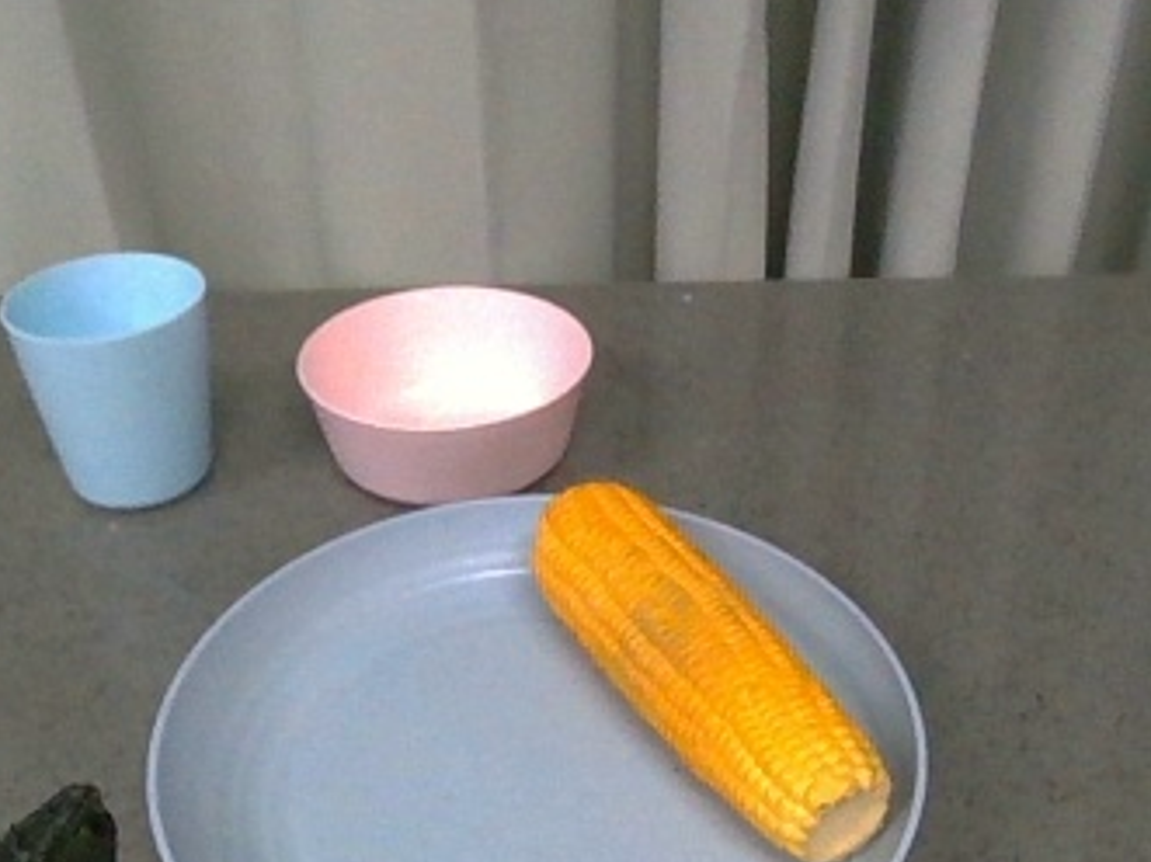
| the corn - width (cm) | 4.6 |
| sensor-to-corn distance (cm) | 41.6 |
